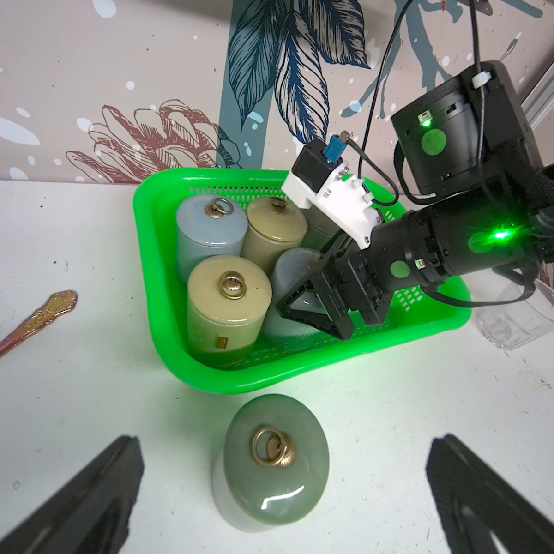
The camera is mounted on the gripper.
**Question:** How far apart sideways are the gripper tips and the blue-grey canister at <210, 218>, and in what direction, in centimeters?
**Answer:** left: 8.3

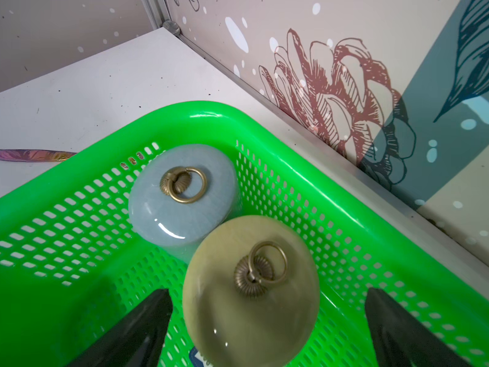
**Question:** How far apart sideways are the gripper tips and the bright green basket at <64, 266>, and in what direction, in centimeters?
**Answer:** left: 17.5

